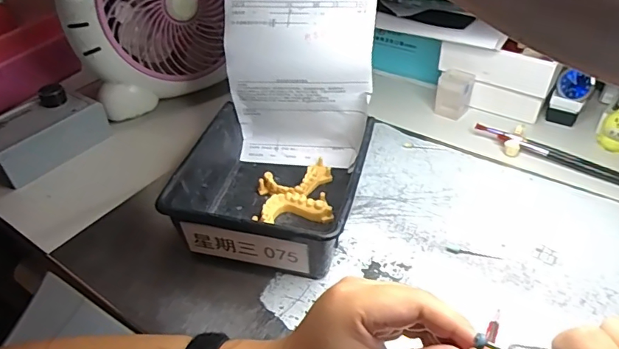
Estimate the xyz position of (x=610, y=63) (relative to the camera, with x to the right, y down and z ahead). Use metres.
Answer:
(0.106, -0.039, 0.173)

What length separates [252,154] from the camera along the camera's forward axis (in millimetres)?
551

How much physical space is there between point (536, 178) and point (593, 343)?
1.030 ft

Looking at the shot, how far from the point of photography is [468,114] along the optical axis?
2.004ft

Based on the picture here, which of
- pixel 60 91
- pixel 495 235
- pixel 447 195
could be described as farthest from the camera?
pixel 60 91

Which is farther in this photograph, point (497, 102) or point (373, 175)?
point (497, 102)

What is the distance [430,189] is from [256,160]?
19.7cm

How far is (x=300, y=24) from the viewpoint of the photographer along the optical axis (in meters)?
0.468

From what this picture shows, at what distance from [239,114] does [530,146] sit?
324 mm

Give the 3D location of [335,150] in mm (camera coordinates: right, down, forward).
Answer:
(29, -26, 535)

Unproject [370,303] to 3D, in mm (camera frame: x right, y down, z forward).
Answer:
(34, 71, 261)

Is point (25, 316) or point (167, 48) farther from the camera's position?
point (167, 48)

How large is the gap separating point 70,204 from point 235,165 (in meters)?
0.216

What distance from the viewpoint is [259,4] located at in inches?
18.88

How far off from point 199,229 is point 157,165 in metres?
0.259

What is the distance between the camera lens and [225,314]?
387 mm

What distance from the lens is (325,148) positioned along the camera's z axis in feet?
1.758

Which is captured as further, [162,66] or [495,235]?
[162,66]

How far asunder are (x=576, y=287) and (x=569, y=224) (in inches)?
3.07

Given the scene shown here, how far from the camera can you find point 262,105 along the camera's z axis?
51.6 centimetres

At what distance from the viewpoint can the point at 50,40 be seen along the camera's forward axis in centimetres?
70.0

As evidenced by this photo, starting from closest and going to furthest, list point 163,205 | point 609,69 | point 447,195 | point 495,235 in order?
point 609,69 → point 163,205 → point 495,235 → point 447,195

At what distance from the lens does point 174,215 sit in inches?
15.62
